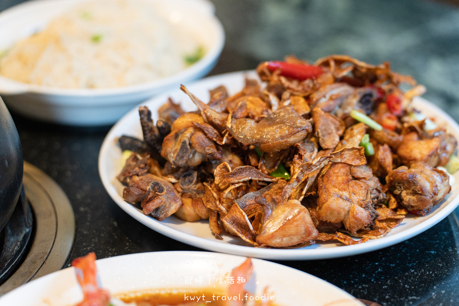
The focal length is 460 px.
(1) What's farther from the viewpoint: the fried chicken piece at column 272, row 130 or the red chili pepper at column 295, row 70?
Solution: the red chili pepper
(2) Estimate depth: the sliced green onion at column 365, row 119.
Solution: Looks like 327 mm.
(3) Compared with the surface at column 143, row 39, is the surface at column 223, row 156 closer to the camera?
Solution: yep
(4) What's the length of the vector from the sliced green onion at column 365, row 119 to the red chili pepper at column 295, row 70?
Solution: approx 76 mm
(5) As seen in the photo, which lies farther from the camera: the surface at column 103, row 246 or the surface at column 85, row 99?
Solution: The more distant is the surface at column 85, row 99.
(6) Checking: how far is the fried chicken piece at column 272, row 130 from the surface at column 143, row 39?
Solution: Around 247 mm.
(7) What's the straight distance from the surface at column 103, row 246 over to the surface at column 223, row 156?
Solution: Roughly 102 mm.
